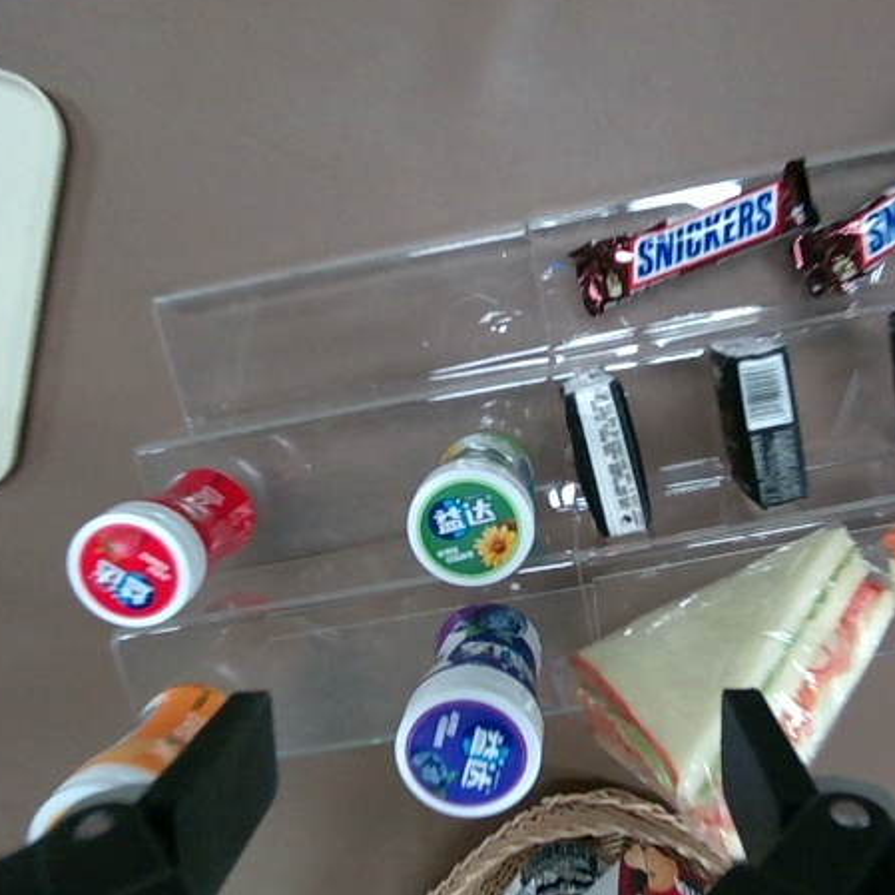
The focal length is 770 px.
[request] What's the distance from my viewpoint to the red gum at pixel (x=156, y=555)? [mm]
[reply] It's roughly 336 mm from the lens.
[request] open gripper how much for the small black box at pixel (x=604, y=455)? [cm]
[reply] About 3.0 cm across.
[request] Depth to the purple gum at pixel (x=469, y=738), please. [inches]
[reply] 11.2 in.
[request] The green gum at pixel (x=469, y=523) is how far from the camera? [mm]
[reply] Close to 333 mm.
